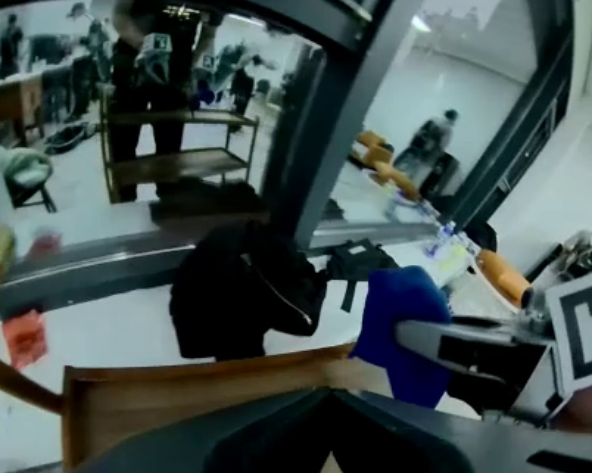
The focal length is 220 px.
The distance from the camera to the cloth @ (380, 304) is seven inches.
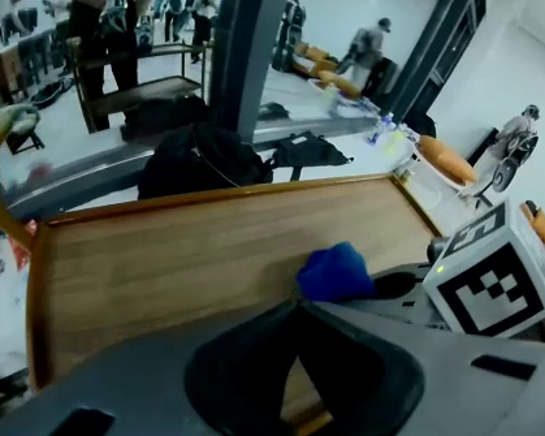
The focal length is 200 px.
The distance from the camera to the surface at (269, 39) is seventeen inches.
